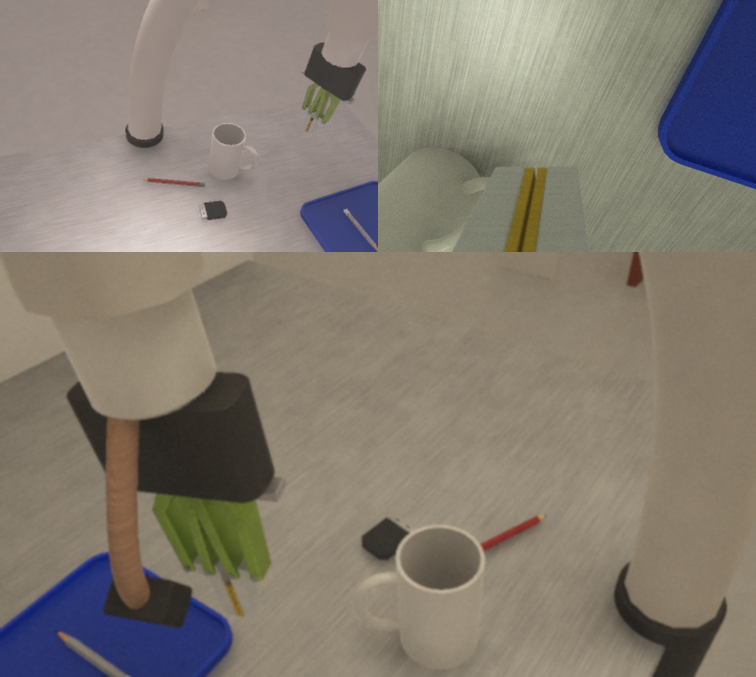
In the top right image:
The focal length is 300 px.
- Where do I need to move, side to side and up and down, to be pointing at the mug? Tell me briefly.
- About 8.5 cm to the left and 7.7 cm down.
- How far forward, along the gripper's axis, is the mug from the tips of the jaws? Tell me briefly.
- 7.3 cm or so.
